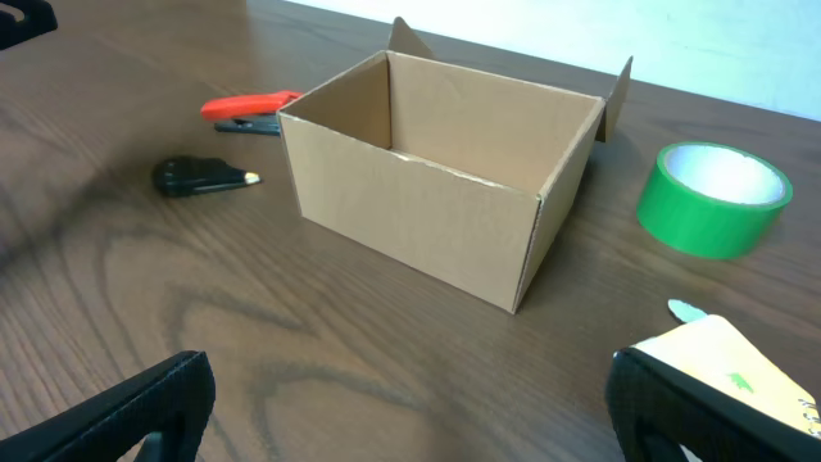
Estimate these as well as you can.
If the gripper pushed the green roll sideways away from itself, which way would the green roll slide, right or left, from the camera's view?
right
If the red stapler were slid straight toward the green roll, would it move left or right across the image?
right
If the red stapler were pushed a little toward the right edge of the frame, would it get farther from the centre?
no
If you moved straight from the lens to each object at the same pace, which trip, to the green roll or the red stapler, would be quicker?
the green roll
